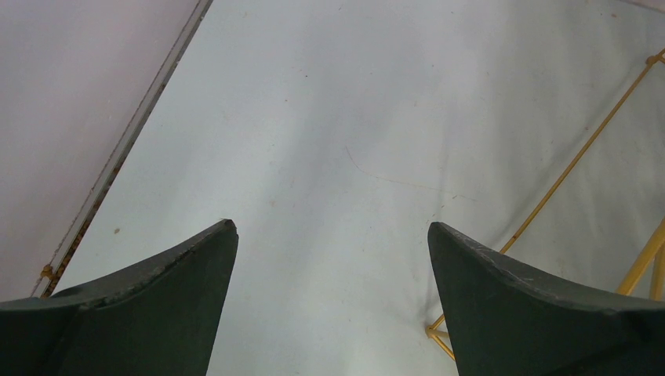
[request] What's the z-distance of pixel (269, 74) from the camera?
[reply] 0.417 m
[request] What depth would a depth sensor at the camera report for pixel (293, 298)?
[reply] 0.339 m
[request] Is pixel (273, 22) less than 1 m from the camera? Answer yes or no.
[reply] yes
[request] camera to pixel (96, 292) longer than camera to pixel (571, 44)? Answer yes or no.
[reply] no
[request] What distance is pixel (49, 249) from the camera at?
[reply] 0.365 m
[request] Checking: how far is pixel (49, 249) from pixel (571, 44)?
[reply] 0.713 m
